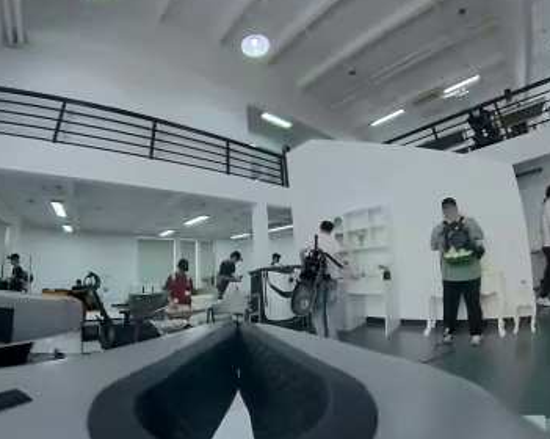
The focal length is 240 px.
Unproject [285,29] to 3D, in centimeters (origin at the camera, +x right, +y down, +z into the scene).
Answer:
(34.6, -408.6, 423.7)

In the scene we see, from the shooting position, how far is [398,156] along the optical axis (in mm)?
3278

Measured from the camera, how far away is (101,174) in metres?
2.55

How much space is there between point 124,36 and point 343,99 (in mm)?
5676

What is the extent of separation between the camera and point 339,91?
608.5 cm

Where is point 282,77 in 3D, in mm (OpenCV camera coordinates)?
(275, -3646, 5516)

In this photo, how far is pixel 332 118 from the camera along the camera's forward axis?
666.1 cm

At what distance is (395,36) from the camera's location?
14.016ft

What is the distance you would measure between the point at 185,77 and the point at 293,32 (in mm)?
2504

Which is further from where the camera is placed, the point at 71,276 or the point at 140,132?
the point at 71,276

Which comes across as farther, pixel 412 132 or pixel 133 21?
pixel 412 132

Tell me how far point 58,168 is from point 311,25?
5351 mm

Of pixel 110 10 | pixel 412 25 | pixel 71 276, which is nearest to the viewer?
pixel 110 10

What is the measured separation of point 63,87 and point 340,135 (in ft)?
22.18

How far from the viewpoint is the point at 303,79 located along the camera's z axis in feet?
18.50

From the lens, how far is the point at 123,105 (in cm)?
304.9

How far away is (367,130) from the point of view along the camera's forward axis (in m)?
7.70

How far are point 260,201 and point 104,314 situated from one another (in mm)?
3160

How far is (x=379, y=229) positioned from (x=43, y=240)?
8.19 meters

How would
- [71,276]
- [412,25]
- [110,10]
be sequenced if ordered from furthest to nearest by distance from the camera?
[71,276] > [412,25] > [110,10]

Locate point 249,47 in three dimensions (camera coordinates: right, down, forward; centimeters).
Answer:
(-36.4, -296.6, 348.9)

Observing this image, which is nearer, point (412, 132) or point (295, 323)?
point (295, 323)

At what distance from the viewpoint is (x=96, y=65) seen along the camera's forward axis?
8.973ft
